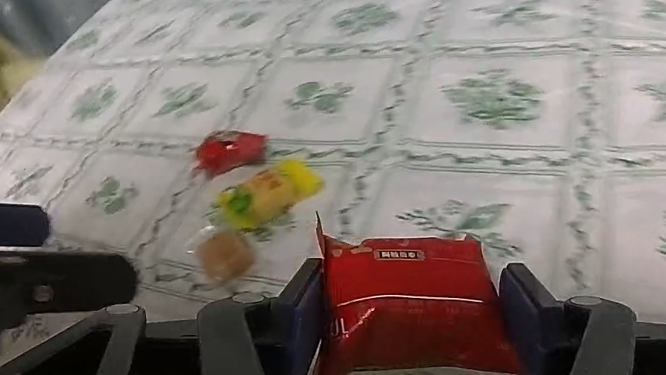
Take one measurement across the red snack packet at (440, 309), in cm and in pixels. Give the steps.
Real size ≈ 3.9 cm
Edges: (328, 306), (501, 312)
Size in pixels = √((501 - 328)² + (312 - 306)²) = 173 px
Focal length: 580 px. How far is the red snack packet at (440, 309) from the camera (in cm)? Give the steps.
Depth = focal length · real size / size in pixels = 580 · 3.9 / 173 = 13.1 cm
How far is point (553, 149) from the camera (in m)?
0.253
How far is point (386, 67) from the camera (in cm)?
33.0
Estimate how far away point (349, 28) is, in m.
0.379
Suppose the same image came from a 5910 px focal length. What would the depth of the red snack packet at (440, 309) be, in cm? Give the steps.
Depth = focal length · real size / size in pixels = 5910 · 3.9 / 173 = 133.2 cm
